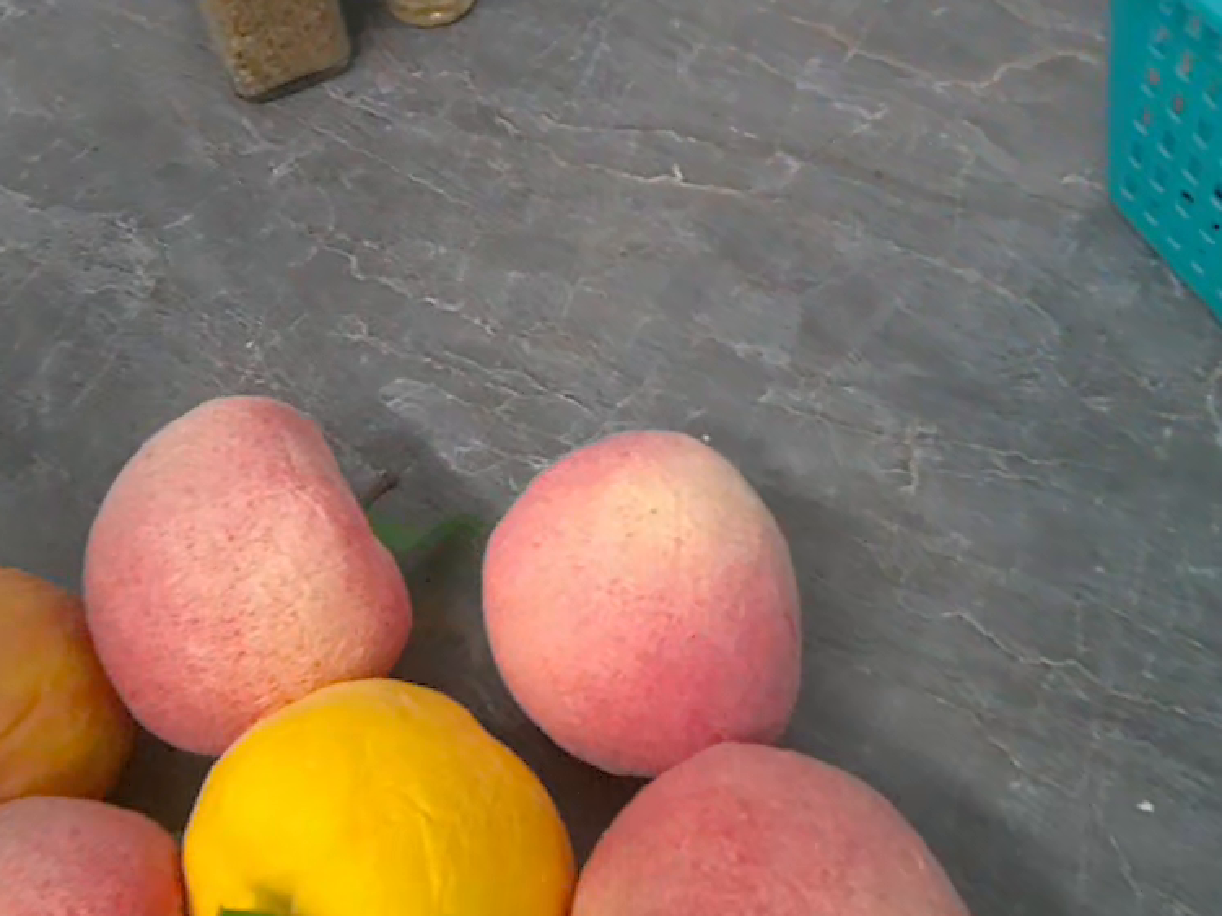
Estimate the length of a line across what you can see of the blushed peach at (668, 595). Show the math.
Physical size ≈ 6.9 cm
Edges: (490, 644), (790, 562)
Size in pixels = √((790 - 490)² + (644 - 562)²) = 311 px
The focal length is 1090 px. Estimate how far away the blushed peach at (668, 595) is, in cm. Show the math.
Distance from the camera = focal length × physical size / size in pixels = 1090 × 6.9 / 311 = 24.2 cm
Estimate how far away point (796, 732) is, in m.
0.27
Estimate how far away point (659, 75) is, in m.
0.42
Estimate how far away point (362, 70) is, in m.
0.45
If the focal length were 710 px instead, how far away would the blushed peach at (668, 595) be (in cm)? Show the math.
Distance from the camera = focal length × physical size / size in pixels = 710 × 6.9 / 311 = 15.8 cm
